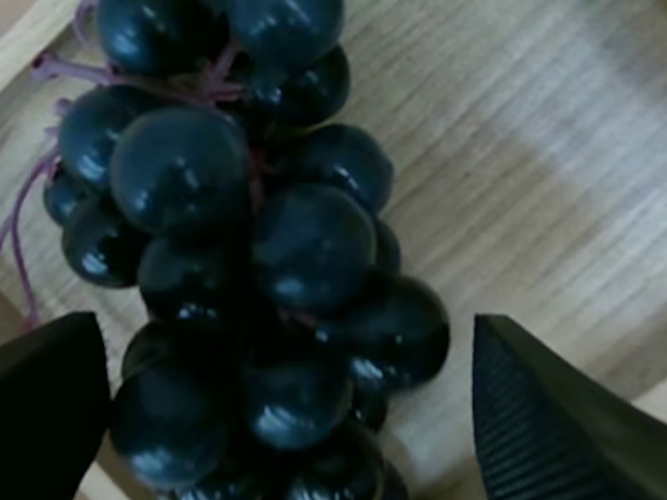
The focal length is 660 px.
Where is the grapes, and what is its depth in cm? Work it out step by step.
Location: (258, 260)
Edges: (251, 256), (380, 239)
Span in pixels = √((380 - 251)² + (256 - 239)²) = 130 px
Real span ≈ 2.1 cm
Depth = focal length · real span / span in pixels = 660 · 2.1 / 130 = 10.7 cm
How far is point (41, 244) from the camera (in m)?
0.17
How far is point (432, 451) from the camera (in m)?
0.17
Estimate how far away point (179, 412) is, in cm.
10.6
